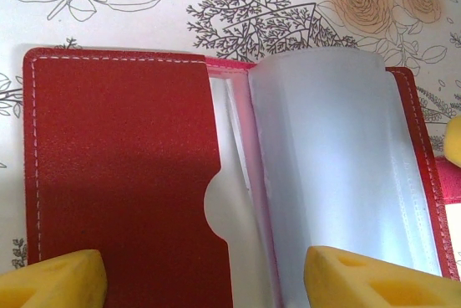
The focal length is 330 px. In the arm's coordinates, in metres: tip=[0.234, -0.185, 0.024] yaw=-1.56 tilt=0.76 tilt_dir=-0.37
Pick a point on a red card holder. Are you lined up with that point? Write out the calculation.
Red card holder: at (119, 184)
Spot straight below the gripper: (195, 259)
Gap right in the picture ≈ -0.024 m
Gap up in the picture ≈ 0.022 m
Picture right, in the arm's axes = (cos(yaw), sin(yaw)) = (cos(-1.56), sin(-1.56)) = (0.011, -1.000)
Picture up, in the arm's axes = (-sin(yaw), cos(yaw)) = (1.000, 0.011)
Move = gap right × picture right + gap up × picture up = -0.024 × (0.011, -1.000) + 0.022 × (1.000, 0.011) = (0.022, 0.024) m
Target = tip + move = (0.234, -0.185) + (0.022, 0.024) = (0.256, -0.161) m
Length of the move = √(0.022² + 0.024²) = 0.033 m
Lined up (within 0.02 m)? 0.033 ≥ 0.02, so no
